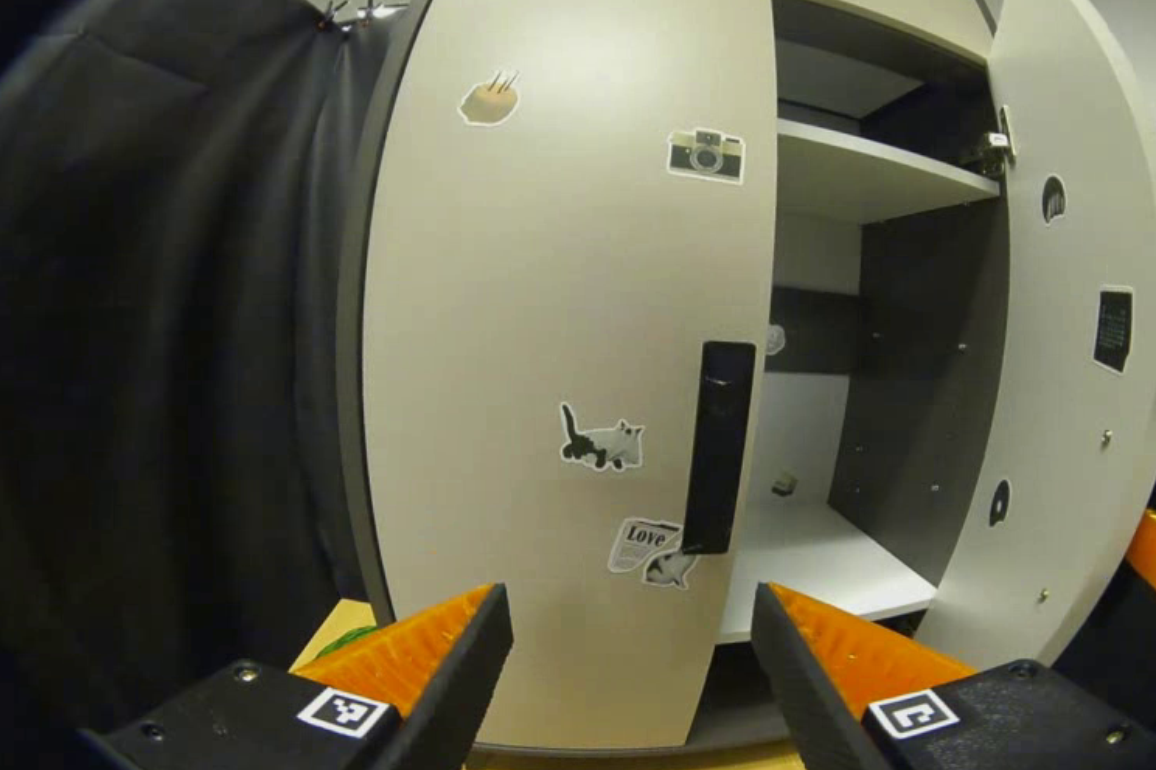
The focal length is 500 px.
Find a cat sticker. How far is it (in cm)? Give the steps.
Pixel: (605, 447)
Edge pixels: (564, 432), (640, 453)
Size in pixels = sqrt((640 - 564)^2 + (453 - 432)^2) = 79 px
True size ≈ 4.9 cm
Distance from the camera = focal length * true size / size in pixels = 500 * 4.9 / 79 = 31.0 cm
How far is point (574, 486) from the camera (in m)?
0.303
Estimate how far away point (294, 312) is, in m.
0.640
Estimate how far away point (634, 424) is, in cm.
30.0
